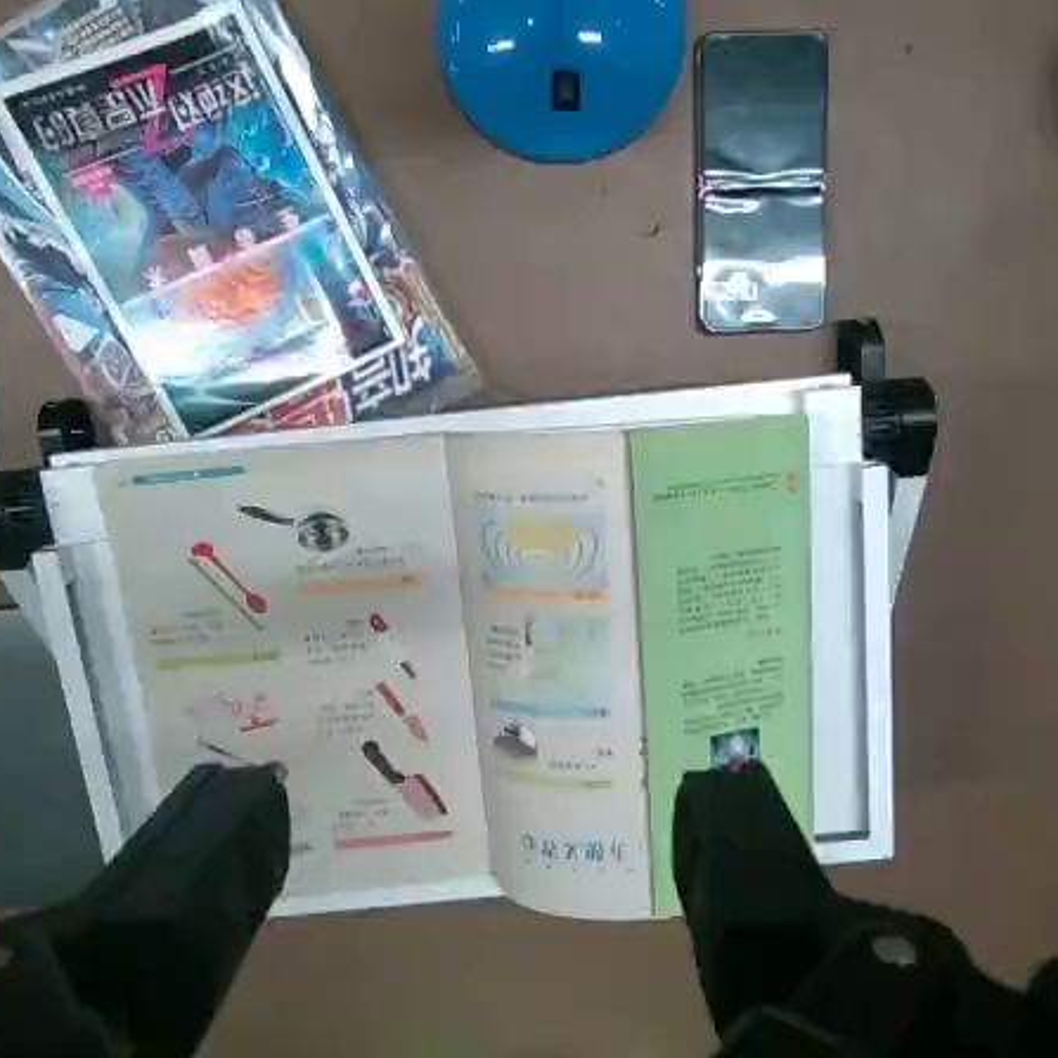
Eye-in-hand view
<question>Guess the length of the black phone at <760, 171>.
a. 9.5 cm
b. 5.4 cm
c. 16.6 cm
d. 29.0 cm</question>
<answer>c</answer>
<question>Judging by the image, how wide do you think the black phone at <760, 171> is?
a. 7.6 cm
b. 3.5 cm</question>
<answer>a</answer>
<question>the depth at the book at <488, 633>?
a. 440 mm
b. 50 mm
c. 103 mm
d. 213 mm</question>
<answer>a</answer>
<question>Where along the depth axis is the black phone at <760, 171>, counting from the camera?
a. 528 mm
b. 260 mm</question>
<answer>a</answer>
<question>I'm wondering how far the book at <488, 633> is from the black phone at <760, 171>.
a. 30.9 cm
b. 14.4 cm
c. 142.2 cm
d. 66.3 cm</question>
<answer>a</answer>
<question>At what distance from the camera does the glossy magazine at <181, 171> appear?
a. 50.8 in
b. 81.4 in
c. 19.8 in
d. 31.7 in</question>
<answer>c</answer>
